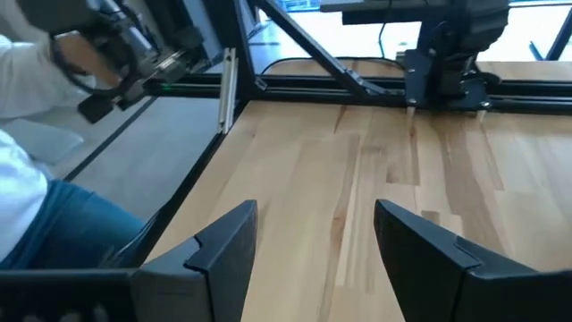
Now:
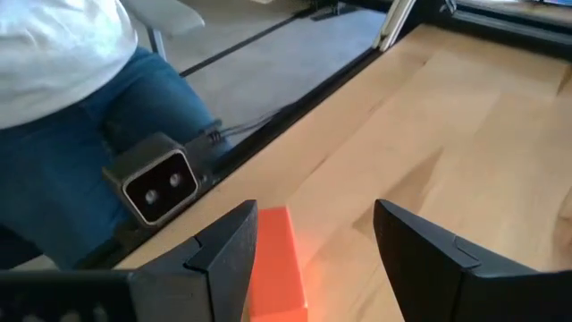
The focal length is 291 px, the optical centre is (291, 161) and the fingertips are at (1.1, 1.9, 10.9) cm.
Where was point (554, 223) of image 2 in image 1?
[331, 223]
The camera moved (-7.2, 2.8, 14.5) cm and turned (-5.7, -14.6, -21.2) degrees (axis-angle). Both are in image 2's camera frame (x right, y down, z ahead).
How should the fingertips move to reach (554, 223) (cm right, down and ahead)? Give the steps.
Same point in image 1: (331, 223)
Lens distortion: small
With the camera's turn undone = (331, 223) rotated by (5.7, 14.6, 21.2) degrees = (386, 221)
Parallax in x = 386 - 554 = -168 px
Pixels from centre = 386 - 291 = 95 px
Depth = (focal length * move right - pixels from centre * move ahead) / parallax = (291 * (-7.2) - 95 * 14.5) / (-168) = (-2095.2 - 1377.5) / (-168) = -3472.7 / (-168) = 20.7 cm
Right of the camera ≈ 19.0 cm
Down from the camera ≈ 4.5 cm
Offset = (right, down, depth) - fingertips = (19.0, 4.5, 20.7) - (1.1, 1.9, 10.9) = (17.9, 2.6, 9.8) cm
Between the fingers? no
